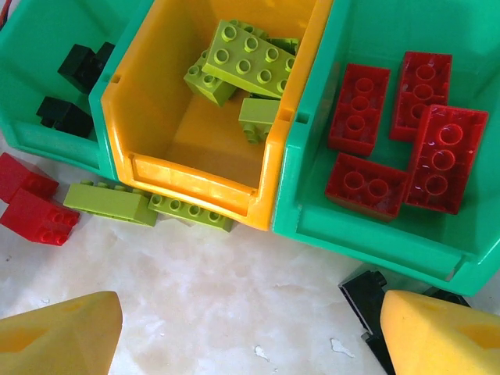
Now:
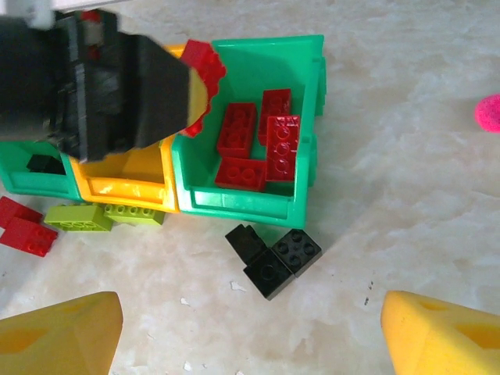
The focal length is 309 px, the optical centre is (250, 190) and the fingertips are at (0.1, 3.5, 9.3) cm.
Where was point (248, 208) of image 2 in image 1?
[384, 250]
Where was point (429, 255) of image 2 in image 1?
out of view
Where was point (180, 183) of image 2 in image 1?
[287, 196]
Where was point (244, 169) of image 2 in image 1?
[373, 178]
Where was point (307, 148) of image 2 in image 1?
out of view
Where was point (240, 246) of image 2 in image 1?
[367, 308]
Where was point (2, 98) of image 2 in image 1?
out of view
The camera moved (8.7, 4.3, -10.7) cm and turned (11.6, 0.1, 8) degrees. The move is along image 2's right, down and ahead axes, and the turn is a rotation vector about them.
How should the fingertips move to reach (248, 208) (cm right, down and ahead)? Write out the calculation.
Match in image 1: (384, 250)
Lens distortion: small
With the camera's turn undone = (384, 250) rotated by (-11.6, -0.1, -8) degrees = (403, 297)
Parallax in x = 403 - 248 = 155 px
Pixels from centre = 403 - 250 = 153 px
Depth = (focal length × move right - pixels from centre × move ahead) / parallax = (309 × 8.7 - 153 × (-10.7)) / 155 = (2688.3 - (-1637.1)) / 155 = 4325.4 / 155 = 27.9 cm
Right of the camera = (x - centre x) × depth / focal length = (248 - 250) × 27.9 / 309 = -0.2 cm
Down from the camera = (y - centre y) × depth / focal length = (208 - 190) × 27.9 / 309 = 1.6 cm
From the fingertips = (right, down, depth) - fingertips = (-0.2, 1.6, 27.9) - (0.1, 3.5, 9.3) = (-0.3, -1.9, 18.6) cm
If I closed now, would that point be between the fingertips? no
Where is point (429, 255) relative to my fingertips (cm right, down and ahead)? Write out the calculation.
Match in image 1: out of view, so can't triangulate
Depth by eye ≈ 25.8 cm
Right of the camera ≈ 15.2 cm
Down from the camera ≈ 5.4 cm
From the fingertips = (right, down, depth) - fingertips = (15.2, 5.4, 25.8) - (0.1, 3.5, 9.3) = (15.1, 1.9, 16.5) cm
If I closed now, would that point be between the fingertips? no
